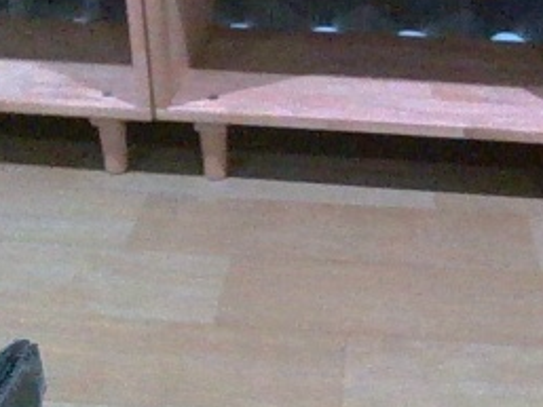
Along the camera's viewing axis, pixel (432, 125) is 106.3 cm out.
Relative to the camera, pixel (98, 66) sits at a depth of 120.3 cm.
The vector from pixel (66, 254) to pixel (121, 203) has a length of 11.8 cm.
Pixel (290, 207) has a depth from the camera of 110.1 cm.
The z-distance from the camera to pixel (121, 203) is 111.8 cm.
The camera depth at pixel (66, 254) is 103.0 cm.
